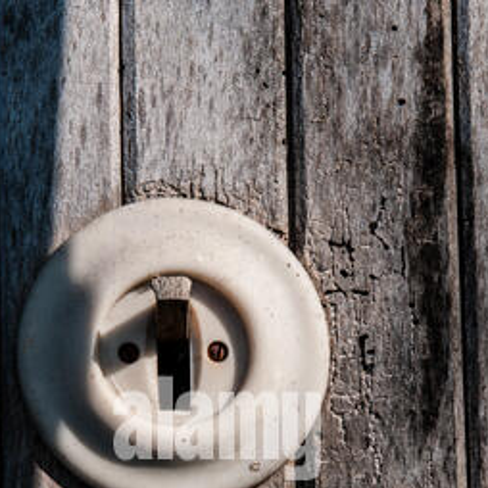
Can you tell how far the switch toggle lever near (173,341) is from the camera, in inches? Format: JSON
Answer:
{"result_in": 13.0}
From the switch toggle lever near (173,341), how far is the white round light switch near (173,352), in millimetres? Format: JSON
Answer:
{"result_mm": 5}
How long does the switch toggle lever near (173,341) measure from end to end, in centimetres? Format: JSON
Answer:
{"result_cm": 2.8}
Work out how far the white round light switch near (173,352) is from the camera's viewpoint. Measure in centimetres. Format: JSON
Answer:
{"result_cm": 33.5}
